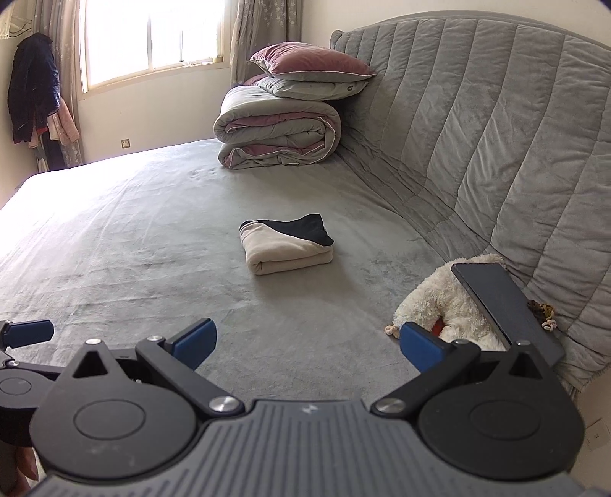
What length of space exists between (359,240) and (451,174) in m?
0.30

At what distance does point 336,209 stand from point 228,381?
558mm

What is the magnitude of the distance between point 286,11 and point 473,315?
2610 millimetres

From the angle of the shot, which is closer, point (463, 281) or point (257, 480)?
point (257, 480)

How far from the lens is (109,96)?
1.79 metres

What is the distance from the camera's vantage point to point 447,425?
45mm

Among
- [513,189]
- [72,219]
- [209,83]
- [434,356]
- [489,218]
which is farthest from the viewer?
[209,83]

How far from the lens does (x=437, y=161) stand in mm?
689

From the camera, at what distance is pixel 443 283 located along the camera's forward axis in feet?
1.53

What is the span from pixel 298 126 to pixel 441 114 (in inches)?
22.40

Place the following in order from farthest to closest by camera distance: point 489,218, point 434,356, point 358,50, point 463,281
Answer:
point 358,50, point 489,218, point 463,281, point 434,356

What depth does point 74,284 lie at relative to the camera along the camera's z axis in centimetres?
52.5

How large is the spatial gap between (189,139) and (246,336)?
2380 mm

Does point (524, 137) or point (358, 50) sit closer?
point (524, 137)

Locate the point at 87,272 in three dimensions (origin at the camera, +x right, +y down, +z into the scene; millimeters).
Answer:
(-561, 46, 565)

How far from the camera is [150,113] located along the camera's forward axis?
2032 millimetres

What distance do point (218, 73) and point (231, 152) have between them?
1608 millimetres

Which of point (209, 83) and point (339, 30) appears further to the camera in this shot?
point (209, 83)

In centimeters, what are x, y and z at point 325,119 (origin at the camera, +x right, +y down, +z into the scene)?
(7.1, -53.7, 104.4)

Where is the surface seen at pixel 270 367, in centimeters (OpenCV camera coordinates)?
(-5.8, 17.7, 41.9)

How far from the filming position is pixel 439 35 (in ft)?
2.00

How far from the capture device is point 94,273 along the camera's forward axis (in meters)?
0.56

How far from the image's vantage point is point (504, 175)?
490mm
